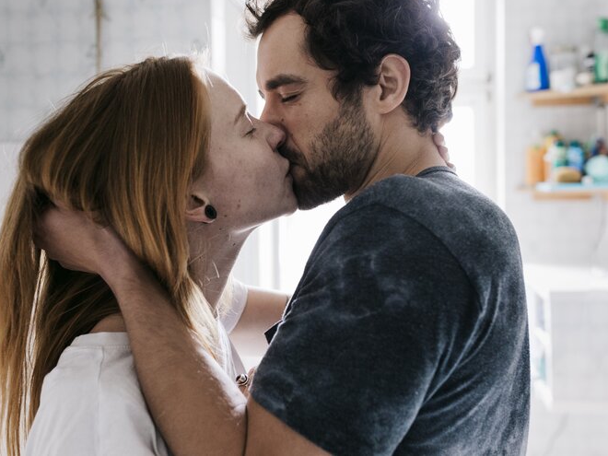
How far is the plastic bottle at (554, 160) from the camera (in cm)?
293.9
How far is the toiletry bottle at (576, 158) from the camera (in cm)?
289.6
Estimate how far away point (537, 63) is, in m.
2.99
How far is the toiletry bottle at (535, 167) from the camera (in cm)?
302.9
